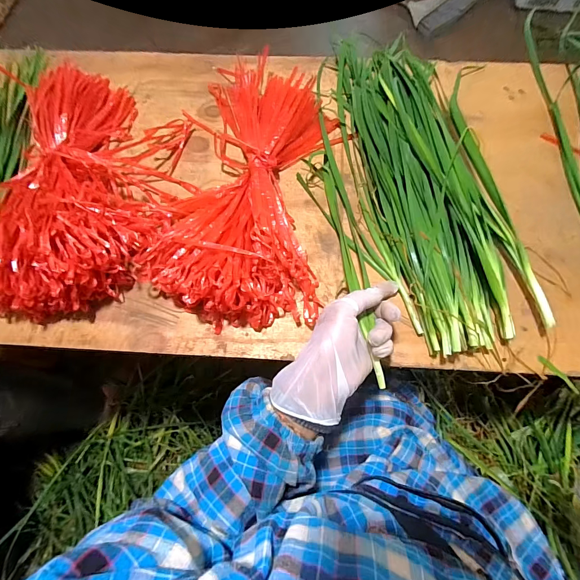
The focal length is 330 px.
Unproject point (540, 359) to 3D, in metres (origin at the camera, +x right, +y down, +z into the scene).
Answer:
(0.270, 0.075, 0.357)

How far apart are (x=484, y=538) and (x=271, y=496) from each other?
0.204 meters

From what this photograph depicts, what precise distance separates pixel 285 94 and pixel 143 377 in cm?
75.0

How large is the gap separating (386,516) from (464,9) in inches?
71.67

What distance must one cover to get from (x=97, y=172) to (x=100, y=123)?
4.29 inches

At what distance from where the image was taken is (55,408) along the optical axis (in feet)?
2.324

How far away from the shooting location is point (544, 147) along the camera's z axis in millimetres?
444

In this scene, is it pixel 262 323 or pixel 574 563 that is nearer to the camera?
pixel 262 323

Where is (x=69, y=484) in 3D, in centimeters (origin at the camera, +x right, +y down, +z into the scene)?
(-49.7, 44.0, 74.8)

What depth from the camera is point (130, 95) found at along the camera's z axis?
1.565 feet

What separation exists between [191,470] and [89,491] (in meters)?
0.641

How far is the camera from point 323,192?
0.423 metres

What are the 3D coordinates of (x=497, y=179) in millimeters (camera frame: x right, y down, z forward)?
(277, -147, 442)

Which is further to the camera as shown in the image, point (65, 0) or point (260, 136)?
point (65, 0)

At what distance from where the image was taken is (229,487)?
271 millimetres

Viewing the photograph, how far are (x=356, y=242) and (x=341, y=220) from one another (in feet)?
0.113

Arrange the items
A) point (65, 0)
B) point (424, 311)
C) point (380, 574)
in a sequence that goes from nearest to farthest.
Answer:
point (380, 574), point (424, 311), point (65, 0)

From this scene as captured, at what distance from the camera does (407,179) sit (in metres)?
0.397

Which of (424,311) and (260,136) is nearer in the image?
(424,311)

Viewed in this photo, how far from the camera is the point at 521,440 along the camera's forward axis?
21.31 inches

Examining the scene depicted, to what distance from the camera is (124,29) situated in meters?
1.469

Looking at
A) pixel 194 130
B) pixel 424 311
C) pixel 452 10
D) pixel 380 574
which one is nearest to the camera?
pixel 380 574

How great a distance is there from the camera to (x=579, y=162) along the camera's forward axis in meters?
0.422
